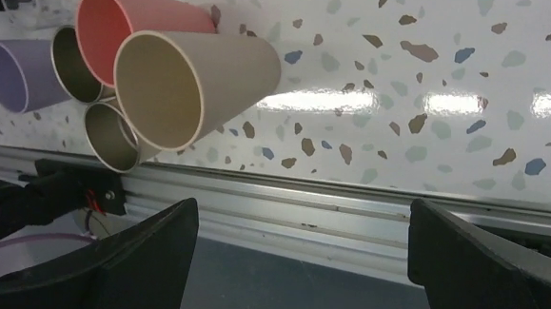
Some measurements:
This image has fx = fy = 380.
Using the tan cup at pixel (183, 84) as the anchor, which vertical direction in the image is the red-pink cup at pixel (111, 14)? Answer up or down. Return JSON. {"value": "up"}
left or right: which way must the red-pink cup at pixel (111, 14) shift to be centred horizontally in the frame? Return JSON. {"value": "right"}
Is the tan cup at pixel (183, 84) narrow enough for fingers limited to a 17 cm opening? Return JSON. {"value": true}
The camera is staying still. Which way should the tan cup at pixel (183, 84) move so it's centred from side to side in the photo? Return JSON. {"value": "right"}
